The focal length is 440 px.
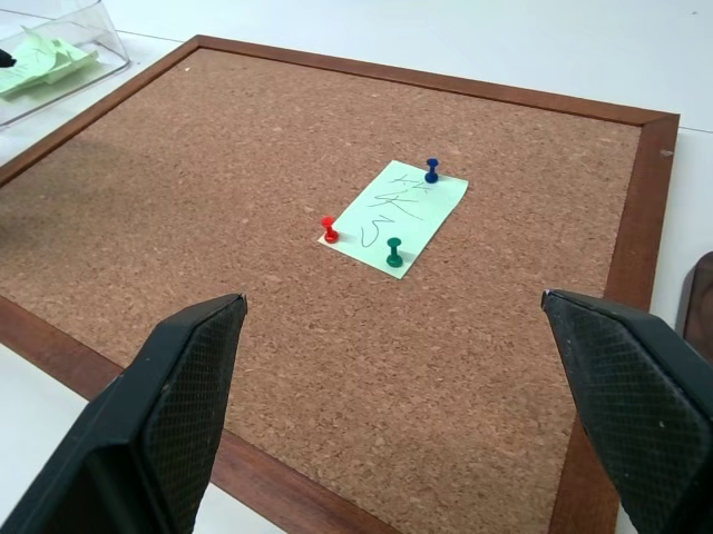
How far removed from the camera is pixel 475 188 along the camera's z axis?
244 mm

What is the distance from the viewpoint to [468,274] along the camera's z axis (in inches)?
8.18

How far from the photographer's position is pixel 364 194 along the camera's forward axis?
24.9 centimetres

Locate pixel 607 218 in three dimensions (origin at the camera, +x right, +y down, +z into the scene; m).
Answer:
(0.130, -0.025, 0.220)

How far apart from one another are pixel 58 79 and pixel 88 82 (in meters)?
0.030

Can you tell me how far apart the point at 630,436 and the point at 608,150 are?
230 mm

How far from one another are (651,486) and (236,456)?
13.7 cm

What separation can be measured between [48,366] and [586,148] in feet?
1.003

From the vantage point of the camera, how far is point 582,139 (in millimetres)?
262

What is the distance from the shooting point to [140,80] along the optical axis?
0.361m

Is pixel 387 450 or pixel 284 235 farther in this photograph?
pixel 284 235

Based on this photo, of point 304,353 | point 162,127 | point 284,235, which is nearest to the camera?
point 304,353

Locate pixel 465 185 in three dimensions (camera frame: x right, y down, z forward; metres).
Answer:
(0.064, -0.046, 0.245)

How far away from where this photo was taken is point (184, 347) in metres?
0.072

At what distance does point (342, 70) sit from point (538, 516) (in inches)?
12.36

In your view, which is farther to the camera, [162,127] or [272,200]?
[162,127]

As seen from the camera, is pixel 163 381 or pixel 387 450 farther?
pixel 387 450

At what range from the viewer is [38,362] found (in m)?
0.199

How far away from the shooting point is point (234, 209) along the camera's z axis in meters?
0.252

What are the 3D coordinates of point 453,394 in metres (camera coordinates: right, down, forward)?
(0.040, 0.050, 0.172)

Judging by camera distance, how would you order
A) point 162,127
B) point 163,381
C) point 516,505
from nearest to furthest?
point 163,381
point 516,505
point 162,127

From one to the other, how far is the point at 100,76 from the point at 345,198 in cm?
29.9

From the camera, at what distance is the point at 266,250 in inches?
9.02
